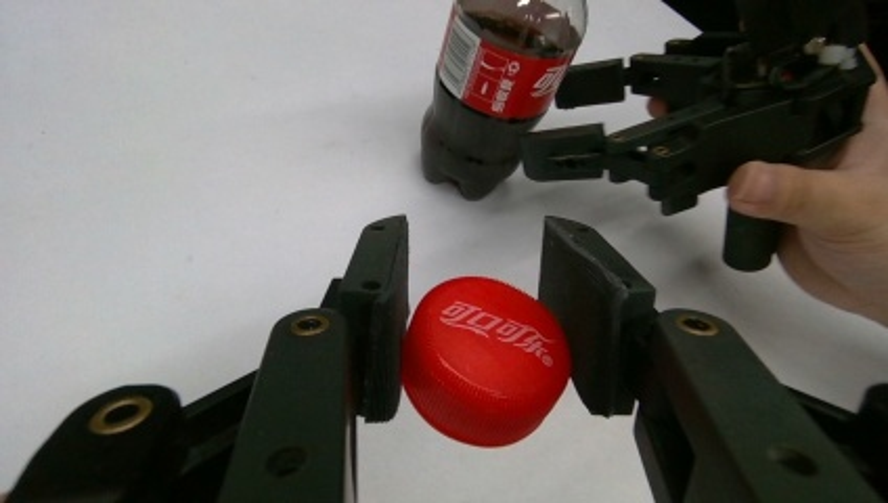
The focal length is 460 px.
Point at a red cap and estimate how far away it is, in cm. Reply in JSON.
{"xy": [486, 357], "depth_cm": 8.4}
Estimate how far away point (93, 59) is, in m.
0.254
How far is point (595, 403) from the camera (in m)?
0.088
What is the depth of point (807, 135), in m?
0.180
